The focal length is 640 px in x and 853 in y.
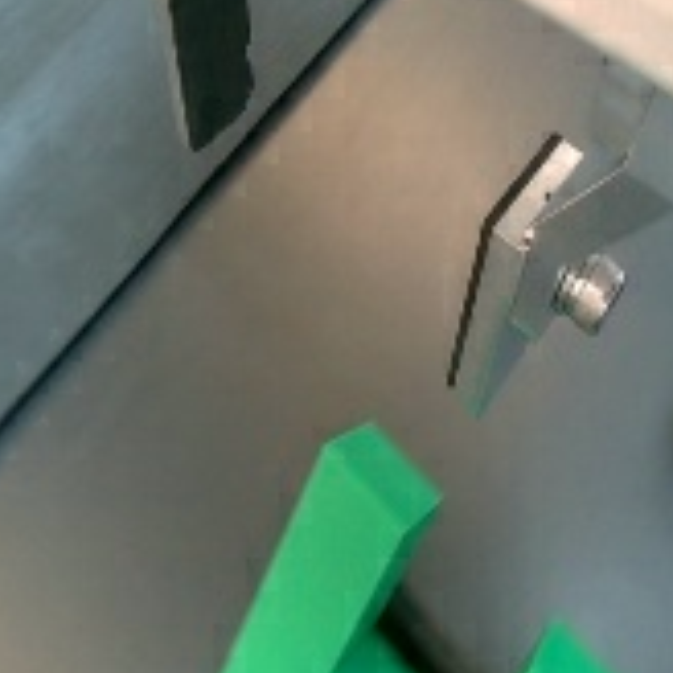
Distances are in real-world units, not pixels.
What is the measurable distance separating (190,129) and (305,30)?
22.9 cm

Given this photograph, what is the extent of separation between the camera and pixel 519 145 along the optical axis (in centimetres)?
33.6

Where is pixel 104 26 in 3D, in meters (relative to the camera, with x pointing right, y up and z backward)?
(-0.113, 0.113, -0.308)

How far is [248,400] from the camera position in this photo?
29.6 cm

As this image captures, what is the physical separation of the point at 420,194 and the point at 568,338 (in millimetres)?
90

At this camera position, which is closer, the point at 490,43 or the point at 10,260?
the point at 10,260

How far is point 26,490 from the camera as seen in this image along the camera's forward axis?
0.943 feet

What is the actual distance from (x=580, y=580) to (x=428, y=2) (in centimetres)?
25.3

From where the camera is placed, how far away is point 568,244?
10.8 centimetres

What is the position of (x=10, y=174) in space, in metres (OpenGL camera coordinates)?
(-0.152, 0.057, -0.290)

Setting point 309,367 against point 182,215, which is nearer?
point 309,367

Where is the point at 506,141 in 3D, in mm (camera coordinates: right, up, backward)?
(87, 75, -337)

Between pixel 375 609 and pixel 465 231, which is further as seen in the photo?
pixel 465 231

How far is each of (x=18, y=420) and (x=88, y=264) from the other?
0.066m

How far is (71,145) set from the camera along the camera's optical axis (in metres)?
0.303

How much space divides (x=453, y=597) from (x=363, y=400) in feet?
0.246

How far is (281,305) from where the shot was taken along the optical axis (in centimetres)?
31.3

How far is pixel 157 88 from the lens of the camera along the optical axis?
32.0 centimetres

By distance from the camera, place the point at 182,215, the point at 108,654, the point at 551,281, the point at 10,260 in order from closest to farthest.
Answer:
the point at 551,281, the point at 108,654, the point at 10,260, the point at 182,215

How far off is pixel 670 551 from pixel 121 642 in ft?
0.740

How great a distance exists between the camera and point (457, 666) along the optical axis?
0.669ft

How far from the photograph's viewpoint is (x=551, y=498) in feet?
0.888

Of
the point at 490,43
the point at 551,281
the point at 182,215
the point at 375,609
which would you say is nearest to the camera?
the point at 551,281
